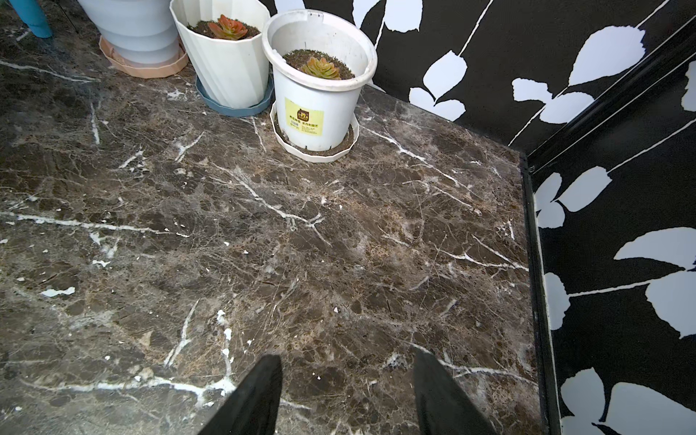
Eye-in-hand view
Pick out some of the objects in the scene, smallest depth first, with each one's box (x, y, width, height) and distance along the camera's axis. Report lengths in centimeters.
1. white flower pot: [262, 9, 115, 142]; 37.3 cm
2. green succulent plant: [301, 56, 40, 24]; 37.4 cm
3. white flower pot: [170, 0, 100, 109]; 37.9 cm
4. white flower pot: [78, 0, 101, 66]; 38.0 cm
5. green succulent plant: [208, 15, 40, 26]; 38.6 cm
6. blue plastic object: [196, 75, 78, 42]; 45.5 cm

